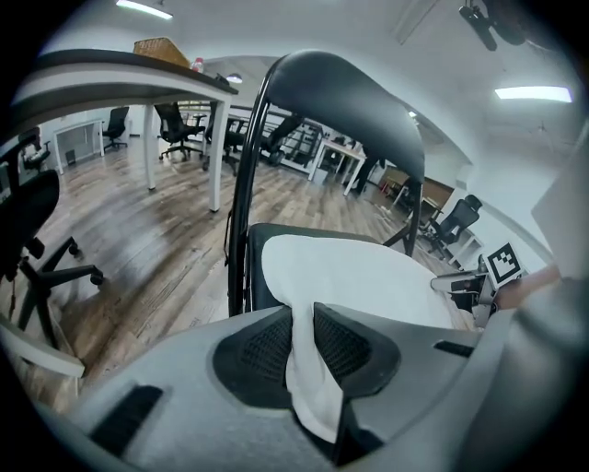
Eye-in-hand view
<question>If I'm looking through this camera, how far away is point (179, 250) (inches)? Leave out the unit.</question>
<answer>22.3</answer>
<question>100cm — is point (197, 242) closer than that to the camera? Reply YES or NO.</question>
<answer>YES.</answer>
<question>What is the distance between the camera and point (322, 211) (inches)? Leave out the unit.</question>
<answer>57.0</answer>
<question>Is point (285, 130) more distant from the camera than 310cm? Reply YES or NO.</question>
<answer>NO.</answer>
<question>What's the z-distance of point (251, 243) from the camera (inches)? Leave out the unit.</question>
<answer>9.6</answer>
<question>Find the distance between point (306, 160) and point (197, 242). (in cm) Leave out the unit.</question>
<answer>281.0</answer>
